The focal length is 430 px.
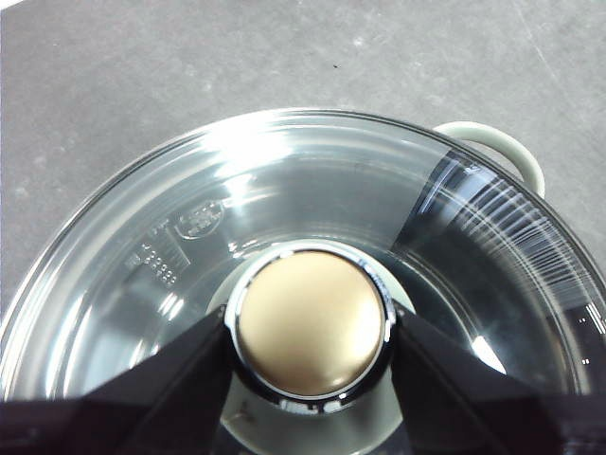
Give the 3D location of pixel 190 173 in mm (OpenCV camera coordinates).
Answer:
(-59, -27, 212)

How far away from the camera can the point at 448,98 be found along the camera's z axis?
0.401 m

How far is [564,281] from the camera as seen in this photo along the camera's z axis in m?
0.189

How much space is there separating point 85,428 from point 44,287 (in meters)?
0.149

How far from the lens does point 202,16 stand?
1.466 ft

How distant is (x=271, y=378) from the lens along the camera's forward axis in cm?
9.8

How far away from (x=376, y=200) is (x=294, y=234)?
0.048 metres

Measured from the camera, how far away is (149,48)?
427 mm

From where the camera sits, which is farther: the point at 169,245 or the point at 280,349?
the point at 169,245

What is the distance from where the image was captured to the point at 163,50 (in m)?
0.426

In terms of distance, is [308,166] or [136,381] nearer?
[136,381]

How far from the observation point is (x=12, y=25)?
0.449 meters

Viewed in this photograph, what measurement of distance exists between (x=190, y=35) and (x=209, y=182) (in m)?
0.287

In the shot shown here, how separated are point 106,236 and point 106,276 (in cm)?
1.8

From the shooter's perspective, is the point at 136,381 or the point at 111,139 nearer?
the point at 136,381

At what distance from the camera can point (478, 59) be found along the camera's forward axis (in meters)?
0.421

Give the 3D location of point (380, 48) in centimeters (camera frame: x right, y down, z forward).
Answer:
(6.9, -17.7, 42.7)

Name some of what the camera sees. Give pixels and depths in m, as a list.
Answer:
- lid (283, 189): 0.225 m
